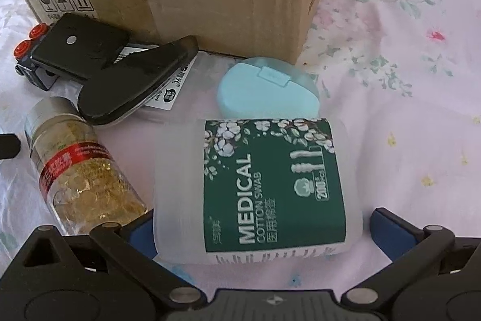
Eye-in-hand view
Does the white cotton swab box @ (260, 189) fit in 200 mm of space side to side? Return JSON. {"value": true}
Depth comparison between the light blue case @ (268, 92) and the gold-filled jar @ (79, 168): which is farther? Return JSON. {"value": "light blue case"}
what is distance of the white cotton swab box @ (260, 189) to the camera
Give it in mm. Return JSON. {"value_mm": 114}
